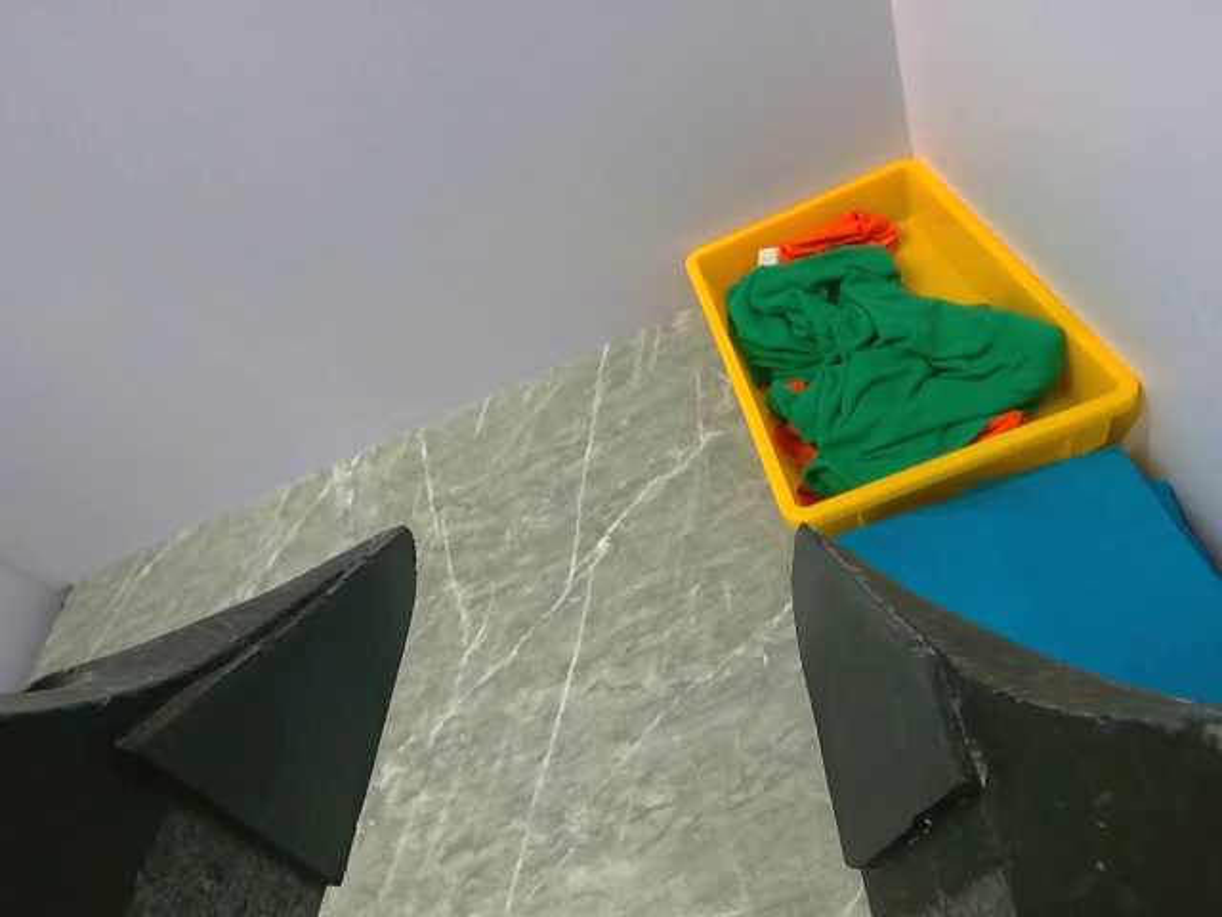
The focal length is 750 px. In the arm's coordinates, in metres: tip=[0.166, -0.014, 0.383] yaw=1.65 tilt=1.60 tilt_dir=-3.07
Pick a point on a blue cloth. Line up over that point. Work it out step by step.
Blue cloth: pixel (1066, 554)
Where the gripper would land: (894, 911)
Error right in the picture ≈ 0.151 m
Error up in the picture ≈ 0.185 m
Picture right, in the arm's axes = (cos(yaw), sin(yaw)) = (cos(1.65), sin(1.65)) = (-0.079, 0.997)
Picture up, in the arm's axes = (-sin(yaw), cos(yaw)) = (-0.997, -0.079)
Move = error right × picture right + error up × picture up = 0.151 × (-0.079, 0.997) + 0.185 × (-0.997, -0.079) = (-0.196, 0.136) m
New position = tip + move = (0.166, -0.014) + (-0.196, 0.136) = (-0.030, 0.122) m
Distance to move = √((-0.196)² + 0.136²) = 0.239 m
Lined up before moving (within 0.02 m)? 0.239 ≥ 0.02, so no
